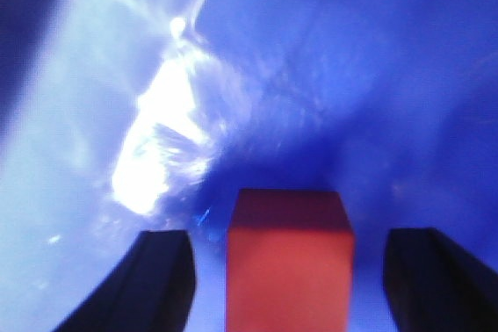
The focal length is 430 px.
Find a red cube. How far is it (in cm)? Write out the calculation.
Pixel: (292, 241)
Edge pixels: (226, 264), (351, 267)
Span in pixels = sqrt((351 - 226)**2 + (267 - 264)**2) = 125 px
True span ~ 3.5 cm
Distance = focal length * true span / span in pixels = 430 * 3.5 / 125 = 12.0 cm
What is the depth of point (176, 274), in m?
0.096
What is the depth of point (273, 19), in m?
0.153
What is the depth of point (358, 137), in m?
0.162
